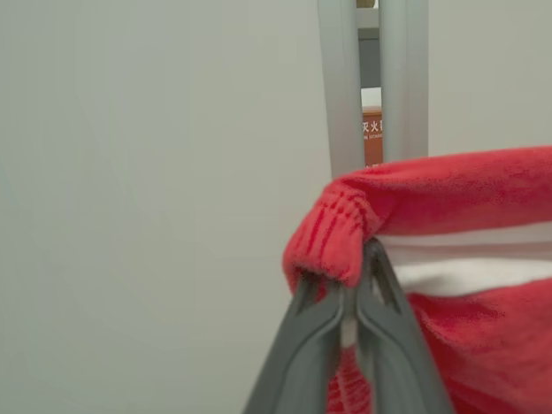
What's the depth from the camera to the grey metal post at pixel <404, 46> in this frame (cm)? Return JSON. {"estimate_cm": 34.6}
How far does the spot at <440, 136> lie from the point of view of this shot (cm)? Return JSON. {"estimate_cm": 35.8}
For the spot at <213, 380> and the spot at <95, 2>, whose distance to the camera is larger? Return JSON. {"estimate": "spot at <213, 380>"}
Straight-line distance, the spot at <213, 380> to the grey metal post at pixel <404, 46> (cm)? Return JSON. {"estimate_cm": 33.8}
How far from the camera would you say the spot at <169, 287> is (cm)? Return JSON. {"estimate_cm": 37.6}
